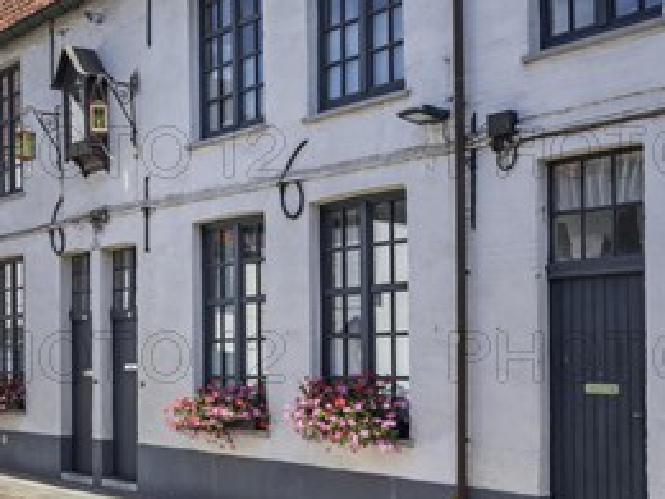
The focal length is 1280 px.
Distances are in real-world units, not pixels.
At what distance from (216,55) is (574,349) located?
559 cm

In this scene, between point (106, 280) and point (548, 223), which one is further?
point (106, 280)

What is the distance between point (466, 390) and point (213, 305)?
3942 millimetres

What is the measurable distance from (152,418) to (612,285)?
6.35 metres

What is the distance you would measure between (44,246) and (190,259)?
3.68m

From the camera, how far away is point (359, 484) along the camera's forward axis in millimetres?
11008

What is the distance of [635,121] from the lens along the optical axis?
346 inches

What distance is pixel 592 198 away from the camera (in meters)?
9.32

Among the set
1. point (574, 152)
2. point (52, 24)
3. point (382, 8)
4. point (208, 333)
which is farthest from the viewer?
point (52, 24)

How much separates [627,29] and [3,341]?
1136 cm

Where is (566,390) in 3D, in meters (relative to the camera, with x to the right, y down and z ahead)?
(1.65, 1.00, 9.40)

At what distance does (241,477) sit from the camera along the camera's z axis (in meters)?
12.5

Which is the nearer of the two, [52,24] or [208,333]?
[208,333]

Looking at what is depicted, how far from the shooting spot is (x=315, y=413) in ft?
36.1

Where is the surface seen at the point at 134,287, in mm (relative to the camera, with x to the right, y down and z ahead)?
(-2288, 446, 14660)

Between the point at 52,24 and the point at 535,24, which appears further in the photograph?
the point at 52,24

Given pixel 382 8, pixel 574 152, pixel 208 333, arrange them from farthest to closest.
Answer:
pixel 208 333 → pixel 382 8 → pixel 574 152

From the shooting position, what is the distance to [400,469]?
416 inches

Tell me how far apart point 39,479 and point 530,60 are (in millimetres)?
9394

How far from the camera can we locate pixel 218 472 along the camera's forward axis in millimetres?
12792

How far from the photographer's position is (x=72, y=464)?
1599 centimetres

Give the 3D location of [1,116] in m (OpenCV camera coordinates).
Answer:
(-4.71, -1.90, 17.83)

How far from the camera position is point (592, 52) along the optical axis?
9103 millimetres
